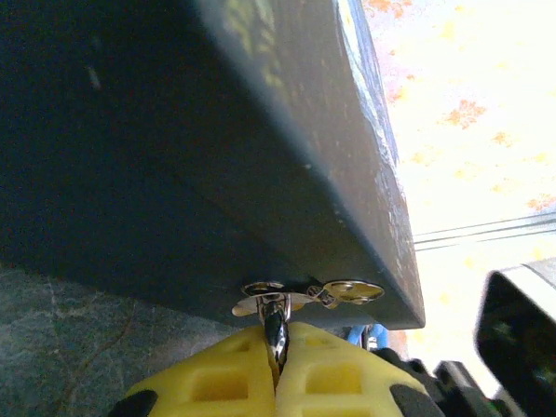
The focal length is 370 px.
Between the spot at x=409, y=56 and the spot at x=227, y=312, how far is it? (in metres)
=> 0.435m
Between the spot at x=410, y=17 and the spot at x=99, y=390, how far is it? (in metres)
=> 0.456m
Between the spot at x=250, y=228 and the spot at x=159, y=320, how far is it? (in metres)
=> 0.071m
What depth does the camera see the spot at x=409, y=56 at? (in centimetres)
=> 45.1cm
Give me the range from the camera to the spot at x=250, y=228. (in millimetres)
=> 61mm
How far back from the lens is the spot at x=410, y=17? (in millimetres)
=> 410mm
